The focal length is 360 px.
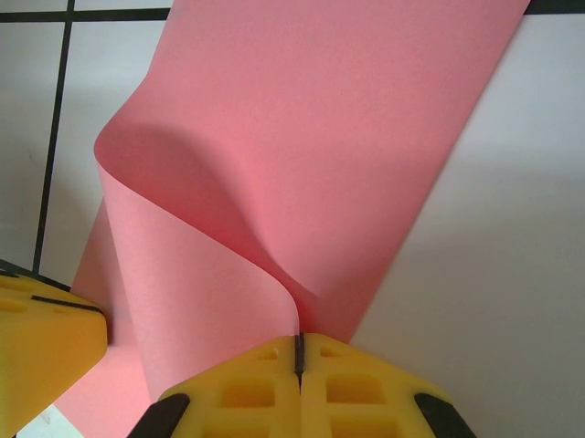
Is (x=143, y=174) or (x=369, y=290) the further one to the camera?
(x=143, y=174)

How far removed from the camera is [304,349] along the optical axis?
0.081m

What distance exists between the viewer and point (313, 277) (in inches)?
3.72

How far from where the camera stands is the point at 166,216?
0.107 metres

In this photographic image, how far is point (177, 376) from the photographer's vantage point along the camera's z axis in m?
0.106

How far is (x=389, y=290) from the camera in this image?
3.46 inches

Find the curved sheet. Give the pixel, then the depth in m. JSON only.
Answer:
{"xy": [320, 128], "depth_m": 0.094}

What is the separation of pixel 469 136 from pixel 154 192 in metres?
0.090

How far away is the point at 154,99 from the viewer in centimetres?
11.5

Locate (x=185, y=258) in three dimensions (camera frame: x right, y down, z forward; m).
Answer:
(-0.031, 0.010, 0.105)

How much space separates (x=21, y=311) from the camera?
103mm

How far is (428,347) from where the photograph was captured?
85mm

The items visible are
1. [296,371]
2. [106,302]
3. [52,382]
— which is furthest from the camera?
[106,302]

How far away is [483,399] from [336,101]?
78mm

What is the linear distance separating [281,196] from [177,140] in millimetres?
39

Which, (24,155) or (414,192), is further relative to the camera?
(24,155)

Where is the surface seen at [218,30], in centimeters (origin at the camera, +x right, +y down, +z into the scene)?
(-2.2, -5.7, 10.6)
